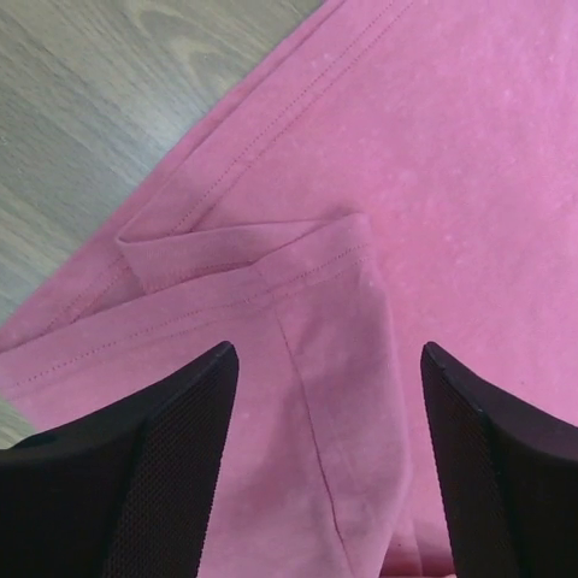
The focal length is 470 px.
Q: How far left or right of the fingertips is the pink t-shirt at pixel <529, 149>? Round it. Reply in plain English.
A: Roughly 10 cm to the right for the pink t-shirt at pixel <529, 149>.
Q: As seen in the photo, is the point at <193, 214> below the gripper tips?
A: No.
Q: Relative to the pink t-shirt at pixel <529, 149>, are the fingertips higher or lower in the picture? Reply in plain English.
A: In the picture, the fingertips appear lower than the pink t-shirt at pixel <529, 149>.
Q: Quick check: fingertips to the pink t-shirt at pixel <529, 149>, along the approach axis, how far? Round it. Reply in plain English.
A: Roughly 12 cm ahead of the tips.
